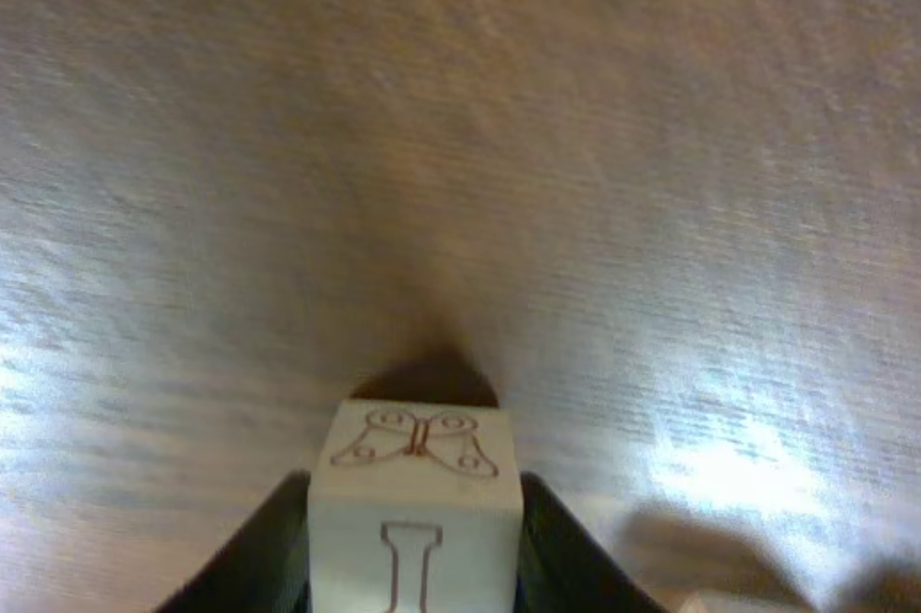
1. If I want the jaws centered on the pale block at 416,478 vertically in the wrist view, how far up or down do I go?
0.012 m up.
2. If I'm looking through this camera, how far away is the pale block at 416,478?
[A] 0.031 m [B] 0.051 m [C] 0.083 m [D] 0.137 m
C
